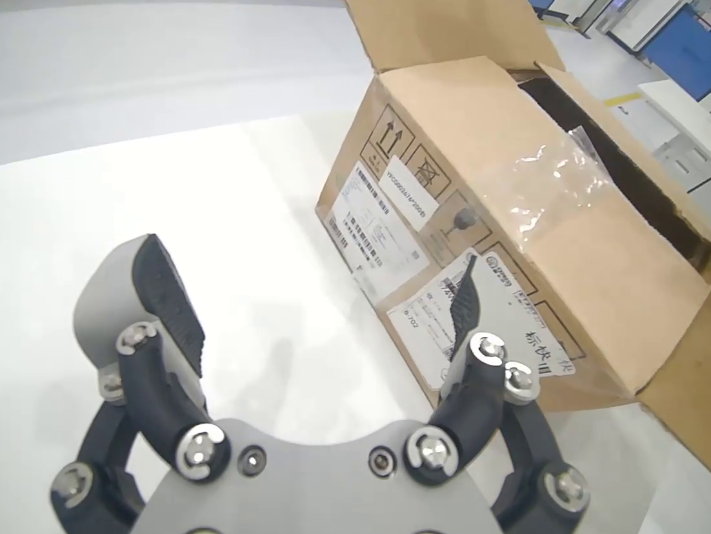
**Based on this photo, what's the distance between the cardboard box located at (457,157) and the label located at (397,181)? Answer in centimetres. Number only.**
4.6

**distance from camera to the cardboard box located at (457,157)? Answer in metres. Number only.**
0.181

